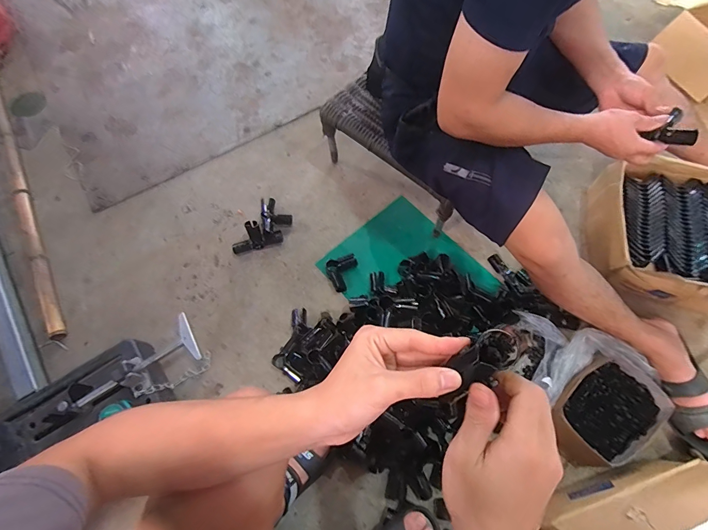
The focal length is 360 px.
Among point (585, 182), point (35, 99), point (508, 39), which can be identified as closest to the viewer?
point (508, 39)

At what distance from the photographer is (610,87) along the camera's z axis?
27.70 inches

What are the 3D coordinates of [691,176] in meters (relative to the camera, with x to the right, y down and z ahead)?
(0.849, -0.223, 0.907)

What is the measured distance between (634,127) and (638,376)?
49.7 centimetres

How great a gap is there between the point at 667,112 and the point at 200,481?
35.84 inches

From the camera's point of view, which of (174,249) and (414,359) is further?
(174,249)

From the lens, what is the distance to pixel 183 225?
965 mm

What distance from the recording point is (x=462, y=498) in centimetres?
26.8

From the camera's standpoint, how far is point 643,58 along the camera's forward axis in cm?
80.2

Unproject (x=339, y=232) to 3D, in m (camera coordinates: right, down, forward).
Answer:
(-0.038, -0.088, 0.969)

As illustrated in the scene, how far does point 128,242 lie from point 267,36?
34.31 inches

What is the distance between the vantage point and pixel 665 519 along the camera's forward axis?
54.1cm

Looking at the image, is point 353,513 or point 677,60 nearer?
point 353,513

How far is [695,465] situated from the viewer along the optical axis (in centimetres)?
61.9

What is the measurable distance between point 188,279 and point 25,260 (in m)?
0.384

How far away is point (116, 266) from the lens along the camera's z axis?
90.6 cm

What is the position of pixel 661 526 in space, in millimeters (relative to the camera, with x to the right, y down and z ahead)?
(454, 387, 533)

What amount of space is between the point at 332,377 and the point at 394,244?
654 mm

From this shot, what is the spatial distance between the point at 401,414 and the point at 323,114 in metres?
0.701

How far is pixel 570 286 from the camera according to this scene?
25.49 inches

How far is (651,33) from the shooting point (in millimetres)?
1270

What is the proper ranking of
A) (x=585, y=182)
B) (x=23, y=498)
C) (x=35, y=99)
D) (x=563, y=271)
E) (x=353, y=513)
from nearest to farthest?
1. (x=23, y=498)
2. (x=563, y=271)
3. (x=353, y=513)
4. (x=585, y=182)
5. (x=35, y=99)

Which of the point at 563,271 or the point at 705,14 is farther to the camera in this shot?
the point at 705,14
